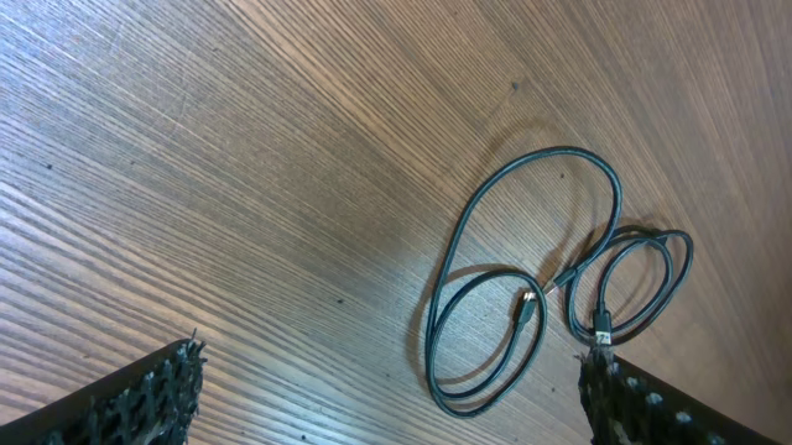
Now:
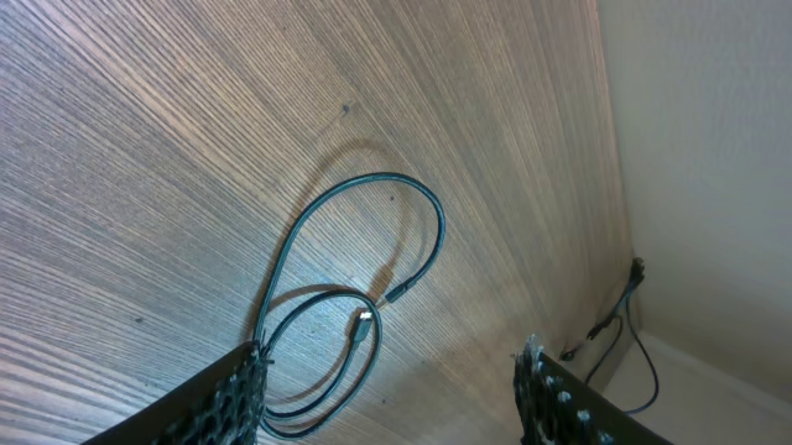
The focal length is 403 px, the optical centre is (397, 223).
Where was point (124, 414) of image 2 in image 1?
[330, 384]
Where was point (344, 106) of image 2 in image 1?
[513, 84]
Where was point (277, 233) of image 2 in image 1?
[452, 217]
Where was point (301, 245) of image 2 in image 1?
[473, 228]
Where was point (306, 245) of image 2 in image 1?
[478, 228]
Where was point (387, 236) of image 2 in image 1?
[558, 216]
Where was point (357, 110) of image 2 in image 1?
[525, 86]
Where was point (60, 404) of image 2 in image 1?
[286, 371]
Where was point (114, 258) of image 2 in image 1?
[321, 246]
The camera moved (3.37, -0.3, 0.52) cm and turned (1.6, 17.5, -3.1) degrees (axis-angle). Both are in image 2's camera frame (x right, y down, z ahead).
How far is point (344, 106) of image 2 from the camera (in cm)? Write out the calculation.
Same point in image 1: (513, 84)
Lens distortion: small
Without the rotation = (513, 84) rotated by (-1.6, -17.5, 3.1) degrees = (393, 105)
Shift in x = 393 − 344 = 49 px
Pixels from centre = 393 − 397 = -4 px
Depth = (focal length × move right − pixels from centre × move ahead) / shift = (403 × 3.37 − (-4) × 0.52) / 49 = (1358.11 − (-2.08)) / 49 = 1360.19 / 49 = 27.8 cm
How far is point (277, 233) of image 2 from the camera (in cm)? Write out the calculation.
Same point in image 1: (452, 217)
Lens distortion: small
Without the rotation = (452, 217) rotated by (-1.6, -17.5, 3.1) degrees = (328, 228)
Shift in x = 328 − 277 = 51 px
Pixels from centre = 328 − 397 = -69 px
Depth = (focal length × move right − pixels from centre × move ahead) / shift = (403 × 3.37 − (-69) × 0.52) / 51 = (1358.11 − (-35.88)) / 51 = 1393.99 / 51 = 27.3 cm
